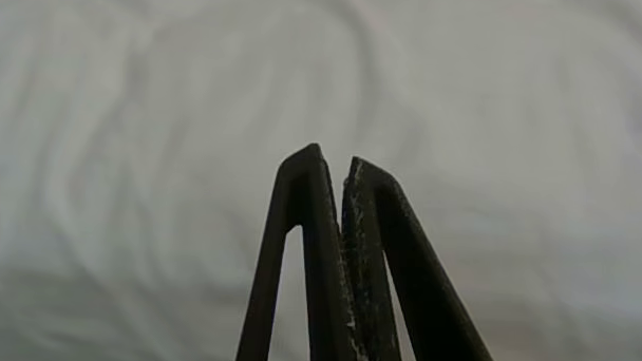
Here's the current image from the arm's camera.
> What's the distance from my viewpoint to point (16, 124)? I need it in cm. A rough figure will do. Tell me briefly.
The distance between the lens and point (16, 124) is 34 cm.
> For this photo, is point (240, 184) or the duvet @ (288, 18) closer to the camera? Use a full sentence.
Of point (240, 184) and the duvet @ (288, 18), the one in front from the camera's view is point (240, 184).
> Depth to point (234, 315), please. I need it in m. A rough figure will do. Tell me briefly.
The distance from the camera to point (234, 315) is 0.33 m.
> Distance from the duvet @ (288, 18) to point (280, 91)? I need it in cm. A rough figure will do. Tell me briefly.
Going straight from point (280, 91) to the duvet @ (288, 18) covers 5 cm.
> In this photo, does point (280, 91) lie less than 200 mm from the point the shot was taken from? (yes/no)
no
